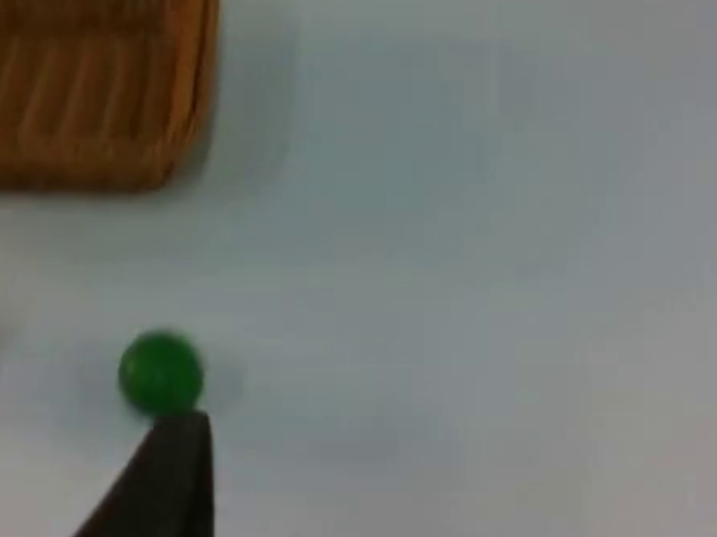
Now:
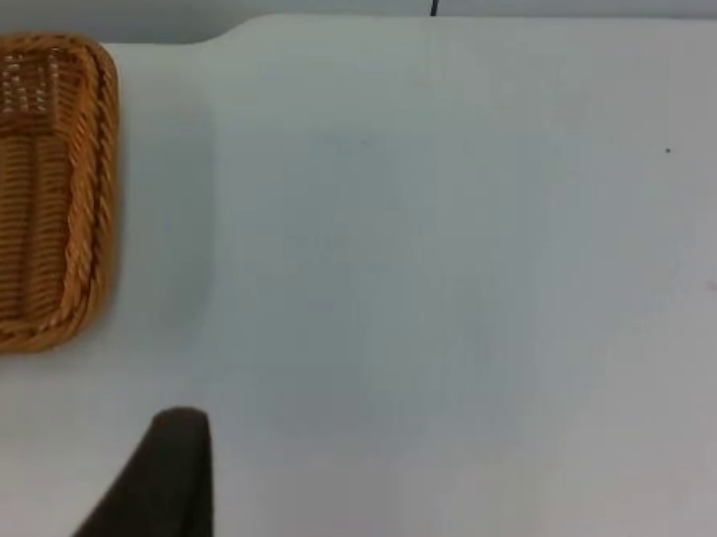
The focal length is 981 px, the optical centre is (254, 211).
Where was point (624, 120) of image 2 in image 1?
[656, 42]
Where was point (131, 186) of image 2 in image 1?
[226, 76]
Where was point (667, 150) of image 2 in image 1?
[693, 66]
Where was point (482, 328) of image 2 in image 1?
[518, 190]
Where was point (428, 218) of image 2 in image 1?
[478, 109]
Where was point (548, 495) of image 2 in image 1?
[566, 312]
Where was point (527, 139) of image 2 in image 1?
[569, 54]
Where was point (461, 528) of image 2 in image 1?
[489, 331]
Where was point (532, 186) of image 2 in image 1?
[570, 89]
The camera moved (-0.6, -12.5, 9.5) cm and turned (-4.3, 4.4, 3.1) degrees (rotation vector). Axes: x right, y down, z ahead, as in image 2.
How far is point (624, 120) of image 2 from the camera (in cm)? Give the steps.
Same point in image 1: (656, 42)
Lens distortion: small
With the camera's turn undone = (656, 42) rotated by (4.3, -4.4, -3.1) degrees = (565, -49)
Parallax in y = -49 - 120 = -169 px
Pixels from centre = -49 - 211 = -260 px
Depth = (focal length * move down - pixels from centre * move ahead) / parallax = (981 * (-12.5) - (-260) * 9.5) / (-169) = (-12262.5 - (-2470)) / (-169) = -9792.5 / (-169) = 57.9 cm
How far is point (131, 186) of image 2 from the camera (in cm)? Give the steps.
Same point in image 1: (226, 76)
Lens distortion: small
With the camera's turn undone = (226, 76) rotated by (4.3, -4.4, -3.1) degrees = (140, 3)
Parallax in y = 3 - 186 = -183 px
Pixels from centre = 3 - 211 = -208 px
Depth = (focal length * move down - pixels from centre * move ahead) / parallax = (981 * (-12.5) - (-208) * 9.5) / (-183) = (-12262.5 - (-1976)) / (-183) = -10286.5 / (-183) = 56.2 cm
